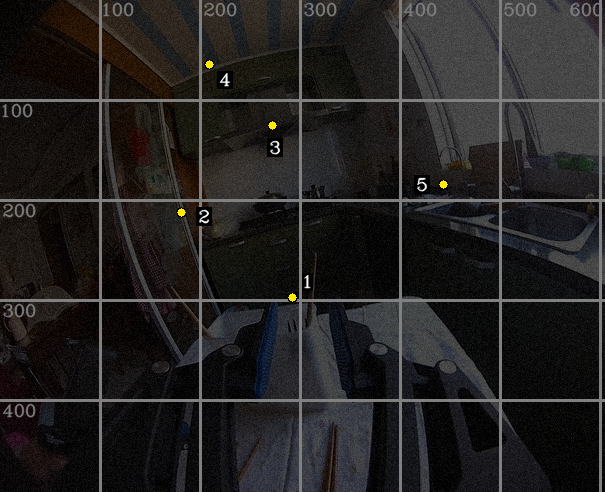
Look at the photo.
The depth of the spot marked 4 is 1.5 m.
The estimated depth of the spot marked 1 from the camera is 2.0 m.
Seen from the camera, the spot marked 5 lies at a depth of 1.3 m.
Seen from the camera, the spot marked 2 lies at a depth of 1.7 m.
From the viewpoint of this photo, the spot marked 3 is 1.8 m away.
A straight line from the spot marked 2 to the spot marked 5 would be 2.0 m long.
